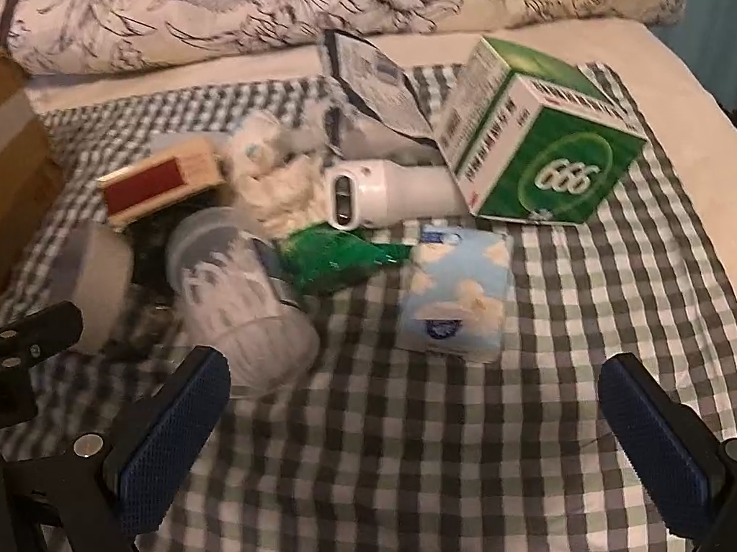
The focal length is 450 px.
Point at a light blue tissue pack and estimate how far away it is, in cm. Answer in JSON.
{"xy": [458, 285], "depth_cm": 22.9}
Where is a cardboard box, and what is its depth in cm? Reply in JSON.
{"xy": [534, 142], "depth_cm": 21.3}
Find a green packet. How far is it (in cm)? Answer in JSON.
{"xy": [322, 258], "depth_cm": 23.7}
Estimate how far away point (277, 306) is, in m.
0.193
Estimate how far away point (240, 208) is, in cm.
27.9
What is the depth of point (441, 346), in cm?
21.4
